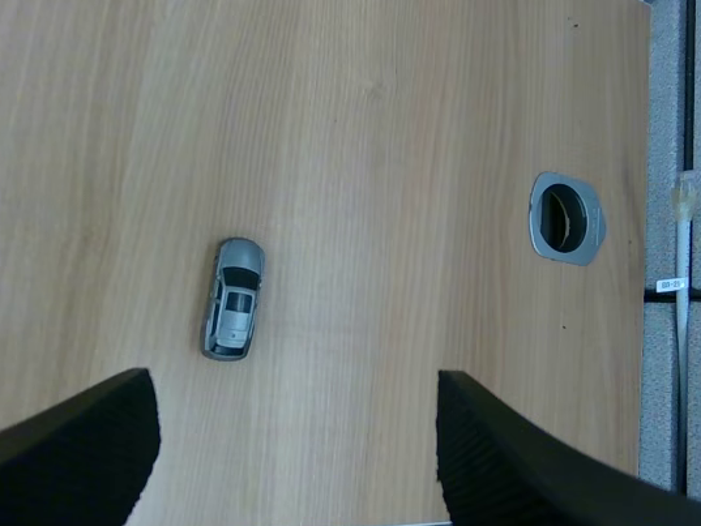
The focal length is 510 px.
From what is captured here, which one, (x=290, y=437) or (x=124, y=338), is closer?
(x=124, y=338)

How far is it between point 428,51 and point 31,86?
9.92 inches

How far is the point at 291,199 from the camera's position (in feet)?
1.027

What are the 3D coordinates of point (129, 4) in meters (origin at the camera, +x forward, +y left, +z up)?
(0.279, 0.124, 0.145)

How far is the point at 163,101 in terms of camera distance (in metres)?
0.284

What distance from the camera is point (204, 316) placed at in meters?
0.288

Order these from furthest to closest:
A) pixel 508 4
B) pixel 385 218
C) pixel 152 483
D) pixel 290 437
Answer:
pixel 508 4 → pixel 385 218 → pixel 290 437 → pixel 152 483

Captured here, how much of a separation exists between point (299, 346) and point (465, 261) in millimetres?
136

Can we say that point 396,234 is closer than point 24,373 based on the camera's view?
No

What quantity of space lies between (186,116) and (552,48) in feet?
1.002

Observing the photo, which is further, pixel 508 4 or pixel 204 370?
pixel 508 4

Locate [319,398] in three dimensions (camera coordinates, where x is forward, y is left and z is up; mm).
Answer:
(314, 19, -84)

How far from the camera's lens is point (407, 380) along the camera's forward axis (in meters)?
0.341

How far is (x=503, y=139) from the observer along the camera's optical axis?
0.386 m

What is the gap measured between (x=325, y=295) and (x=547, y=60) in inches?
10.79

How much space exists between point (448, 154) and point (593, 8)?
0.714 ft

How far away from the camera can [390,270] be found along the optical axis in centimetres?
33.9

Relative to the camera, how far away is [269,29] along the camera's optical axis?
312 millimetres

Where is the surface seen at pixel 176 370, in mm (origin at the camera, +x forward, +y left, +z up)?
(281, 96, -59)

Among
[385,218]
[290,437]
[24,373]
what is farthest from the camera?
[385,218]

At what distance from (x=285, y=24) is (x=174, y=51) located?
0.073 metres

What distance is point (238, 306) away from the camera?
10.80 inches

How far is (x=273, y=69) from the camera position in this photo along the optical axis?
31.2 cm
